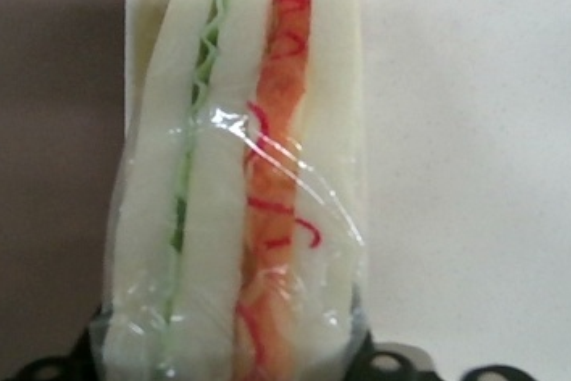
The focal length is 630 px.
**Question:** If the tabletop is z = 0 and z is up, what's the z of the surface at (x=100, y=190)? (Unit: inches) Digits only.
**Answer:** 0.0

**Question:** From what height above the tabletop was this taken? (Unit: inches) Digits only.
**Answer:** 7.3

